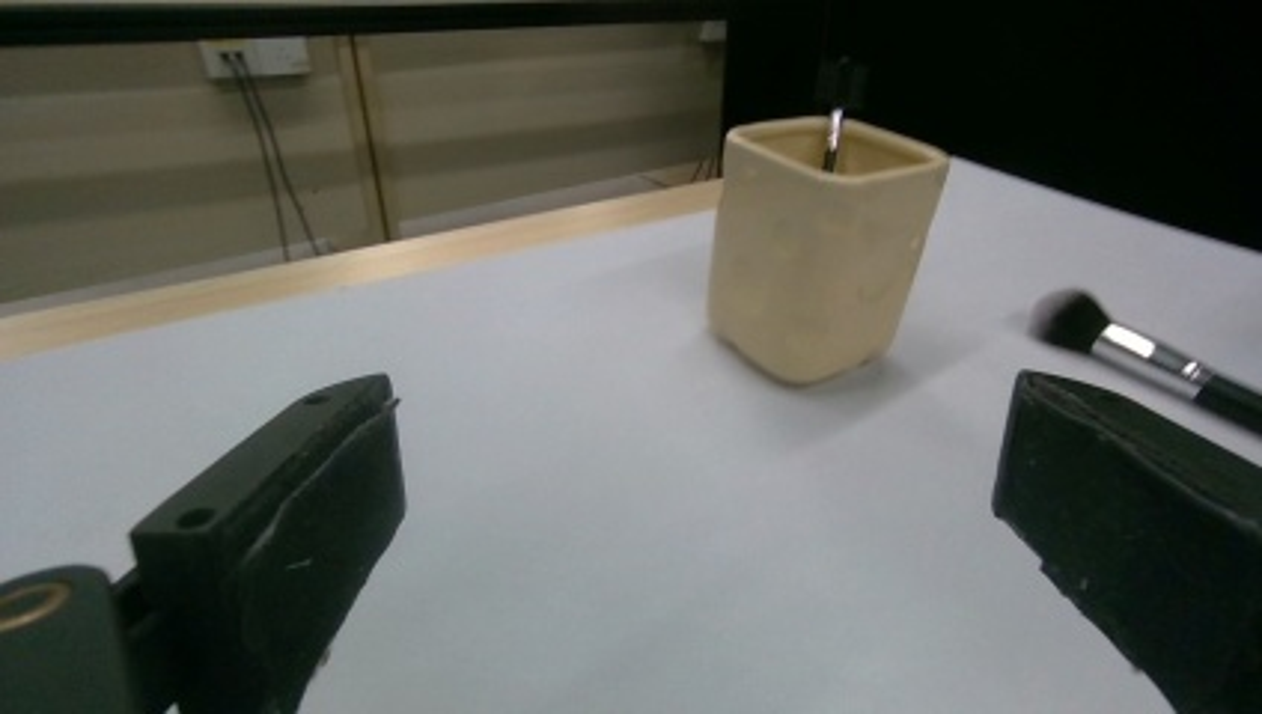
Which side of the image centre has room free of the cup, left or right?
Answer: left
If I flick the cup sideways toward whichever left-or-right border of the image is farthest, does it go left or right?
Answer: left
